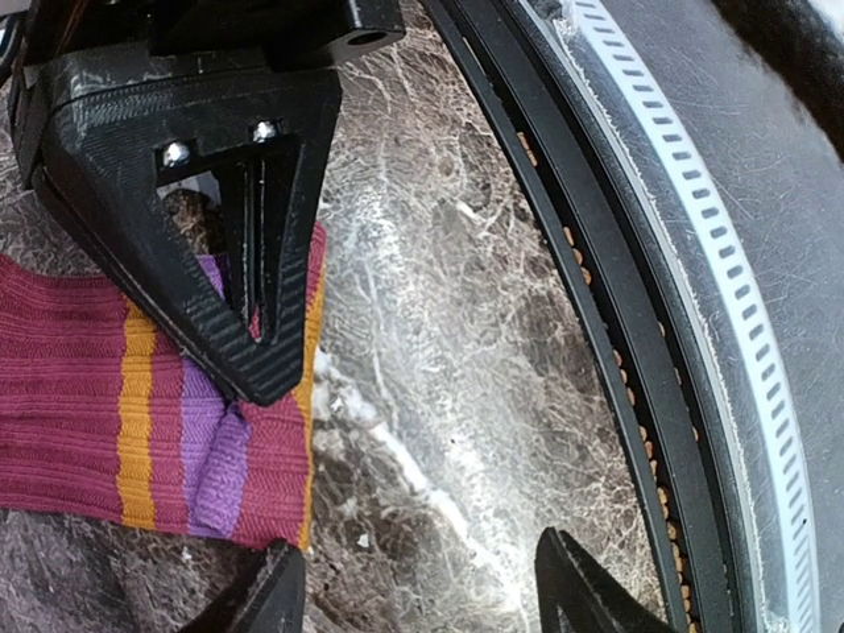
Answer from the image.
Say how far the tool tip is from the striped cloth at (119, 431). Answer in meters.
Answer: Distance is 0.087 m.
